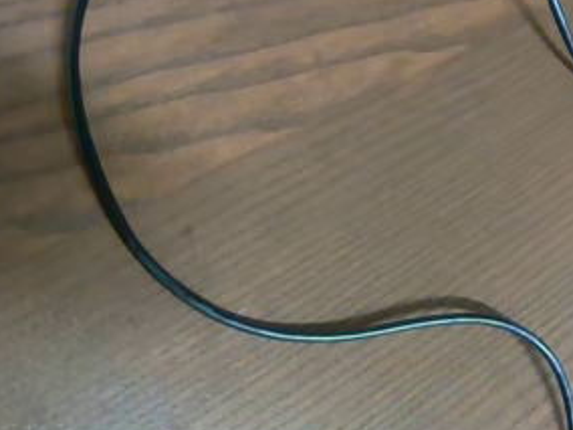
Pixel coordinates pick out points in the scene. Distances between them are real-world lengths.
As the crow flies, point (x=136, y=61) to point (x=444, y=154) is 5.3 in.
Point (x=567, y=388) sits 11.1 in from the camera.
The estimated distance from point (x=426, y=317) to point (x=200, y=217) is 4.0 in.
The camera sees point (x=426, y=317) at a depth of 10.6 in.
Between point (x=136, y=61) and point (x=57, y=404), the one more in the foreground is point (x=57, y=404).
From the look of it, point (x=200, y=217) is 9.9 in from the camera.
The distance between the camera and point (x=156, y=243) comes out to 9.6 in.
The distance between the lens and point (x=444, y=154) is 11.6 in.
